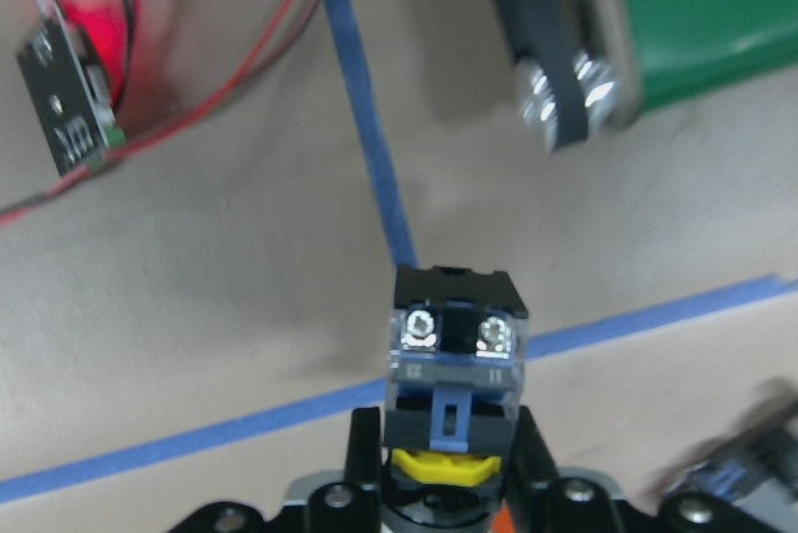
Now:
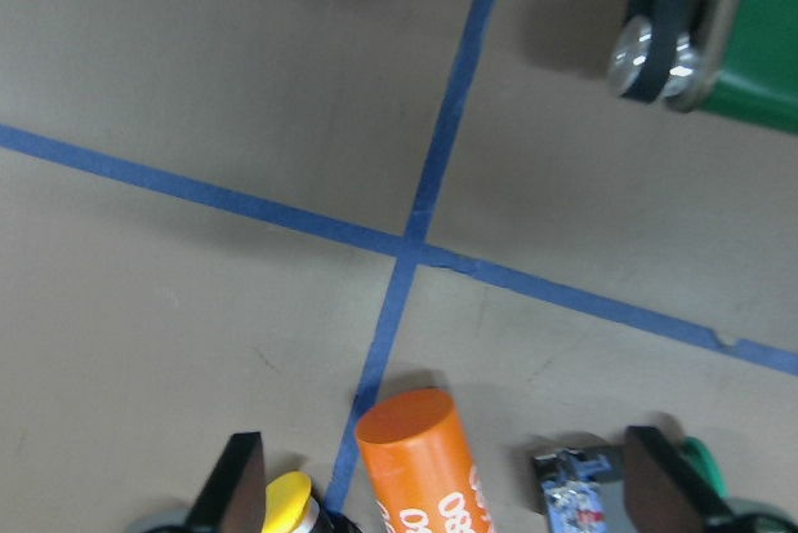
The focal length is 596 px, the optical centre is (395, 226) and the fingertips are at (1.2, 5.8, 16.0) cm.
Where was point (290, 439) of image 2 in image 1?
out of view
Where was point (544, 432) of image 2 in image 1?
[665, 462]
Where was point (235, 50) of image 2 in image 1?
[160, 295]
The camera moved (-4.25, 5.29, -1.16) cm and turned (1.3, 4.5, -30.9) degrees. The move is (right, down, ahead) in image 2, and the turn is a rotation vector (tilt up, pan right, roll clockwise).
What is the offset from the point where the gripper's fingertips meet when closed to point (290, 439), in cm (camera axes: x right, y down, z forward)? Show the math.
Match in image 1: out of view, so can't triangulate
Estimated depth ≈ 27.4 cm
Right of the camera = (x − centre x) × depth ÷ focal length = (290 − 395) × 27.4 ÷ 596 = -4.8 cm
Down from the camera = (y − centre y) × depth ÷ focal length = (439 − 226) × 27.4 ÷ 596 = 9.8 cm
Offset = (right, down, depth) − fingertips = (-4.8, 9.8, 27.4) − (1.2, 5.8, 16.0) = (-6.0, 4.0, 11.4) cm
If I closed now, would that point be between the fingertips? no
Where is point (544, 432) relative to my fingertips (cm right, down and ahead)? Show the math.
Match in image 1: (665, 462)
Lens distortion: small
With the camera's turn undone = (665, 462) rotated by (-1.3, -4.5, 30.9) degrees = (456, 564)
Shift in y = 564 − 432 = 132 px
Pixels from centre = 564 − 226 = 338 px
Depth = (focal length × move down − pixels from centre × move ahead) ÷ shift = (596 × 5.29 − 338 × (-1.16)) ÷ 132 = (3152.84 − (-392.08)) ÷ 132 = 3544.92 ÷ 132 = 26.9 cm
Right of the camera = (x − centre x) × depth ÷ focal length = (544 − 395) × 26.9 ÷ 596 = 6.7 cm
Down from the camera = (y − centre y) × depth ÷ focal length = (432 − 226) × 26.9 ÷ 596 = 9.3 cm
Offset = (right, down, depth) − fingertips = (6.7, 9.3, 26.9) − (1.2, 5.8, 16.0) = (5.5, 3.5, 10.9) cm
If I closed now, would that point be between the fingertips? no
